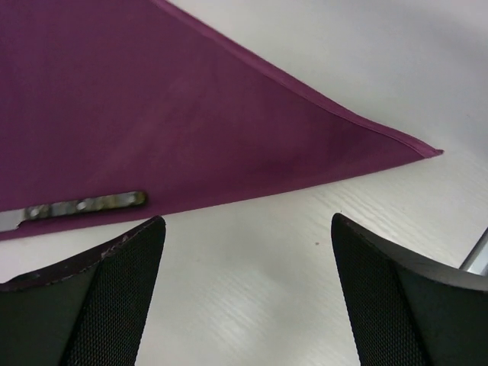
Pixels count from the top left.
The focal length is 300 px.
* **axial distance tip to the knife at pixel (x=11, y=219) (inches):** 3
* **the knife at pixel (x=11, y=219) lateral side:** left
